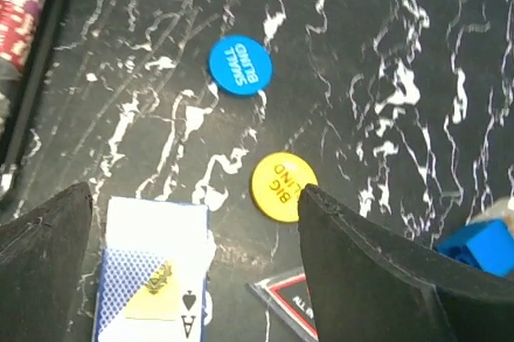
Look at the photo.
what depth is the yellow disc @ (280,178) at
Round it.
Around 33 cm.

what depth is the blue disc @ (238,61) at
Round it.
Around 36 cm.

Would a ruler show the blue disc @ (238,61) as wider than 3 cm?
Yes.

